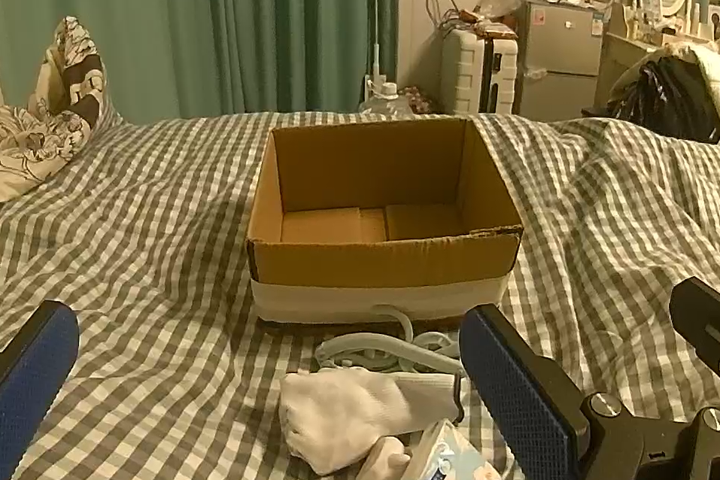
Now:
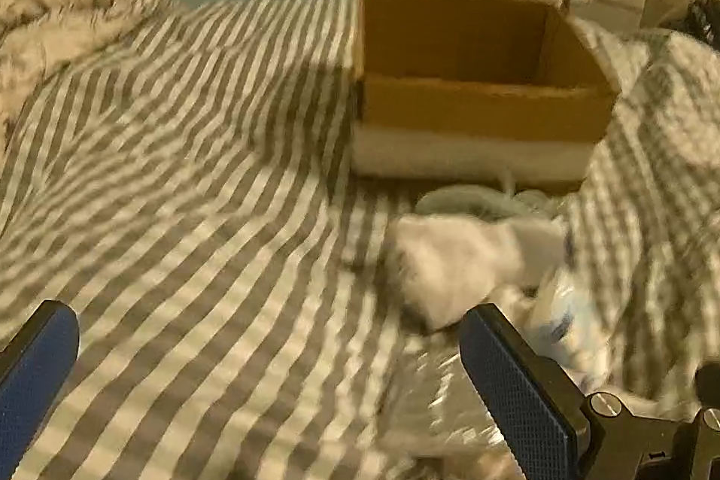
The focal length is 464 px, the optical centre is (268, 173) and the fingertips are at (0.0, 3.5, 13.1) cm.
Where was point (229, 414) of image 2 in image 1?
out of view
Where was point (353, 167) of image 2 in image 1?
[259, 315]
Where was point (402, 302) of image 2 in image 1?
[289, 452]
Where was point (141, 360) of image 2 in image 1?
out of view
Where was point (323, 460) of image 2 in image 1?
out of view
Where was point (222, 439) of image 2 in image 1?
out of view
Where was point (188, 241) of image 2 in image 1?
[84, 404]
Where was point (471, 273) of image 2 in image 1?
[352, 428]
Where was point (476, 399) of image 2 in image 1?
out of view
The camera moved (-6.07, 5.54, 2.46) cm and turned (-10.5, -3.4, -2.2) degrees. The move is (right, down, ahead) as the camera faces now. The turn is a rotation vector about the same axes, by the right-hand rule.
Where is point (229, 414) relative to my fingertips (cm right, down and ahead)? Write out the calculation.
In image 1: out of view, so can't triangulate
Depth by eye: about 15.8 cm
Right of the camera: about -1.5 cm
Down from the camera: about 9.1 cm
Offset = (right, down, depth) - fingertips = (-1.5, 9.1, 15.8) - (0.0, 3.5, 13.1) = (-1.5, 5.6, 2.7) cm
Between the fingers? no
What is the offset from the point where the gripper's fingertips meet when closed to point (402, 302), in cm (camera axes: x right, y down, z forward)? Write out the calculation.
In image 1: (289, 452)
Lens distortion: significant, but it mostly cancels in the depth
Without the rotation = (289, 452) rotated by (10.5, 3.4, 2.2) degrees = (305, 348)
Parallax in x = 305 - 402 = -97 px
Pixels from centre = 305 - 268 = 37 px
Depth = (focal length * move right - pixels from centre * move ahead) / parallax = (464 * (-6.07) - 37 * 2.46) / (-97) = (-2816.48 - 91.02) / (-97) = -2907.5 / (-97) = 30.0 cm
Right of the camera: about 9.2 cm
Down from the camera: about 8.8 cm
Offset = (right, down, depth) - fingertips = (9.2, 8.8, 30.0) - (0.0, 3.5, 13.1) = (9.2, 5.3, 16.9) cm
Between the fingers? no
